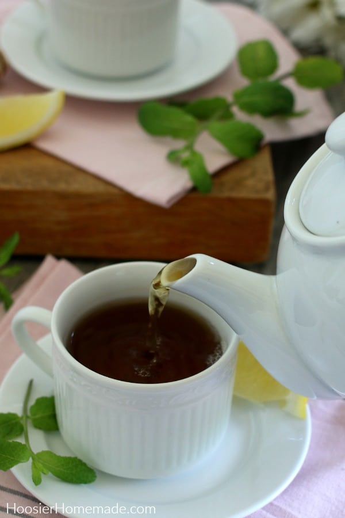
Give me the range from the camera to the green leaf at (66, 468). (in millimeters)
496
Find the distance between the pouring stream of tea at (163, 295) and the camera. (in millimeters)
509
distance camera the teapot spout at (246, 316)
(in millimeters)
479
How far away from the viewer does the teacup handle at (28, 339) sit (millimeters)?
534
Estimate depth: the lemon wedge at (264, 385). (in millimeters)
538
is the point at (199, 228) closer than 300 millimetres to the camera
nope
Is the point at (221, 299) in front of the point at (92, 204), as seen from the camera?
yep
